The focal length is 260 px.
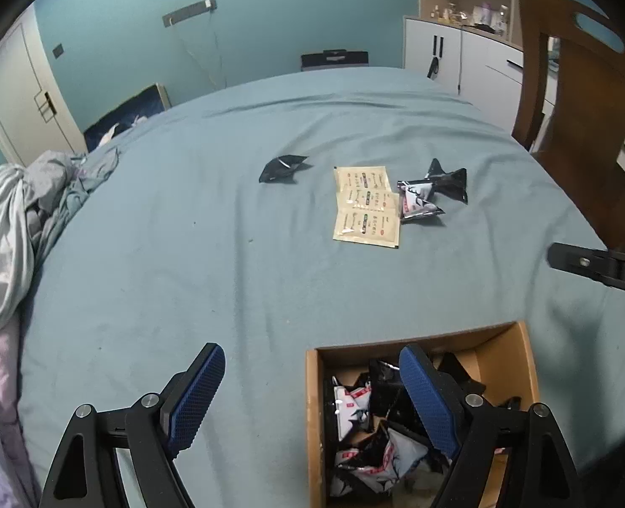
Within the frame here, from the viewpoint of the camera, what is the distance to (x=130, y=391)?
20.6 centimetres

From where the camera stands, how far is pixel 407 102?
532 mm

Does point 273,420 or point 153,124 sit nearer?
point 273,420

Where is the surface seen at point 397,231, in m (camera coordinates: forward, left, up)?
(0.302, -0.102, 0.028)

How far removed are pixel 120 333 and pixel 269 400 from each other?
0.691 feet

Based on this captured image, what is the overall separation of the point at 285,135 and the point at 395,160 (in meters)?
0.209

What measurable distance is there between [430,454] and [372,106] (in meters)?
0.617

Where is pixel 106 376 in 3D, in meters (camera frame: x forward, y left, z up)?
(0.216, 0.253, -0.142)

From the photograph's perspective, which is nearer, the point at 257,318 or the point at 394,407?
the point at 394,407

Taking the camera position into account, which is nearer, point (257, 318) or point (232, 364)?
point (232, 364)

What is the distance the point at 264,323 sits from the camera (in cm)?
25.0

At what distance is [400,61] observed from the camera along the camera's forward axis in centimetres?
141.9

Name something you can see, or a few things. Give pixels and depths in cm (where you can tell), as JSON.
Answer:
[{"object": "black-and-white packet", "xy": [419, 198], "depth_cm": 29.6}, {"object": "small black packet", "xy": [283, 167], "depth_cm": 35.8}, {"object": "wooden chair", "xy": [585, 114]}, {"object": "brown cardboard box", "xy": [505, 347], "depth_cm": 16.4}]

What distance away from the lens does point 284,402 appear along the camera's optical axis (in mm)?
203

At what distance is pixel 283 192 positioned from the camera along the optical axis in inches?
14.13

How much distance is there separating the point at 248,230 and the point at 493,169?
42.7 cm

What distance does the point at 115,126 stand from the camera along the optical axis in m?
1.115

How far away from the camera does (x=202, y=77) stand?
4.270 ft
